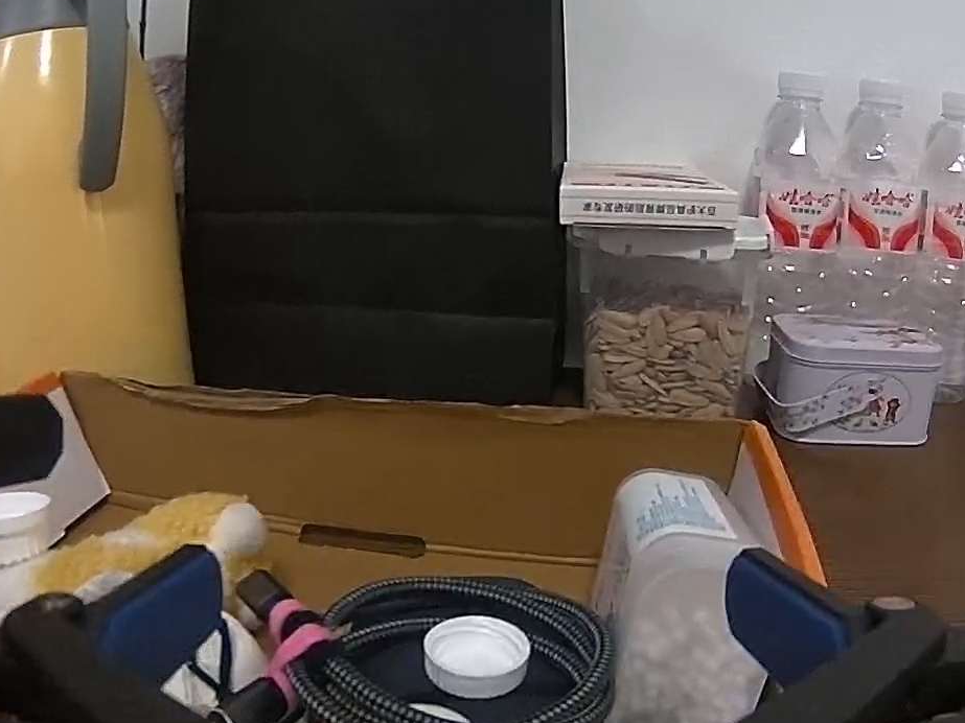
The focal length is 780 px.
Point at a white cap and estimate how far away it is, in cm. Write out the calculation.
Pixel: (472, 655)
Edge pixels: (424, 657), (529, 657)
Span in pixels = 529 - 424 = 105 px
True span ≈ 2.9 cm
Depth = focal length * true span / span in pixels = 780 * 2.9 / 105 = 21.5 cm
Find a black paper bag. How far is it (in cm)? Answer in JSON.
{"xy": [378, 94], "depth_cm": 45.9}
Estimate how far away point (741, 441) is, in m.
0.291
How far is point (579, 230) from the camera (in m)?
0.437
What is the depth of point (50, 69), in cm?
35.1
